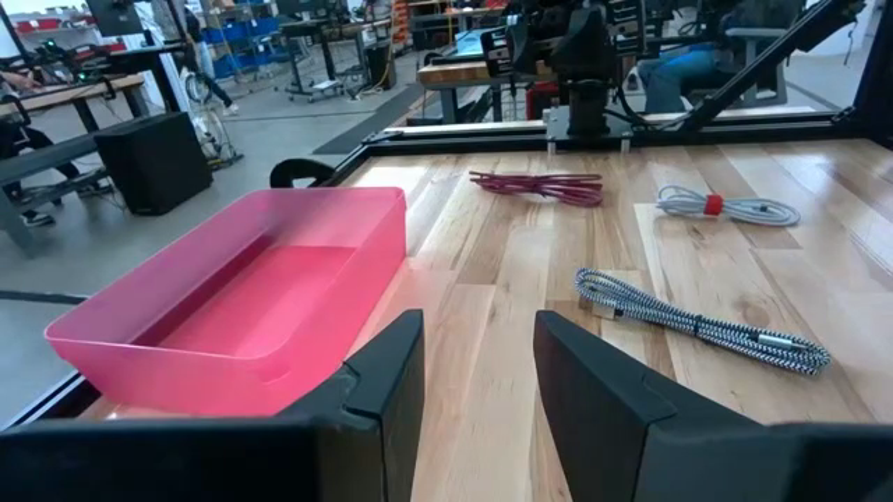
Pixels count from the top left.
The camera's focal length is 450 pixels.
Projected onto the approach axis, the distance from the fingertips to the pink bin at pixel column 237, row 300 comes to 0.283 metres.
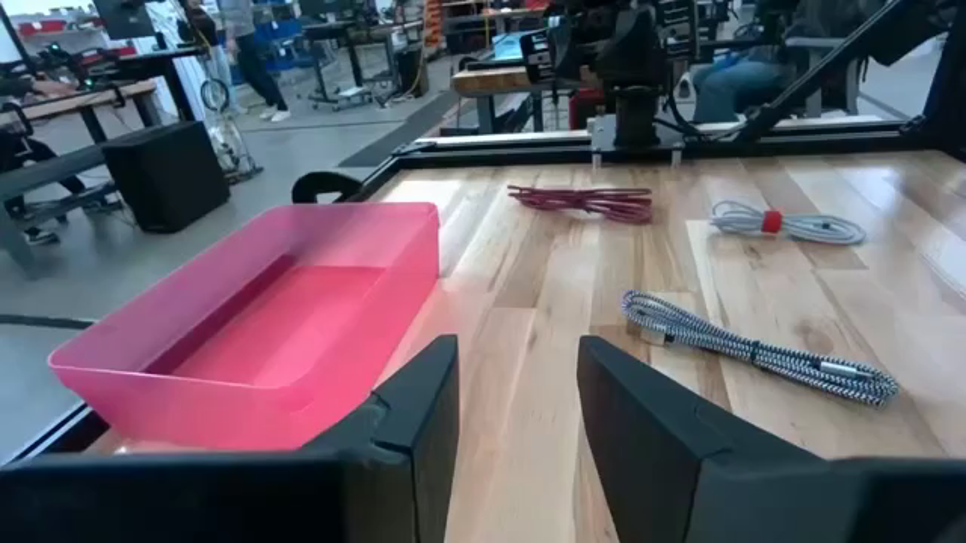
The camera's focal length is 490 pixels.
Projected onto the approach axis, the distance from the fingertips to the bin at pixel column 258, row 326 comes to 0.281 metres.
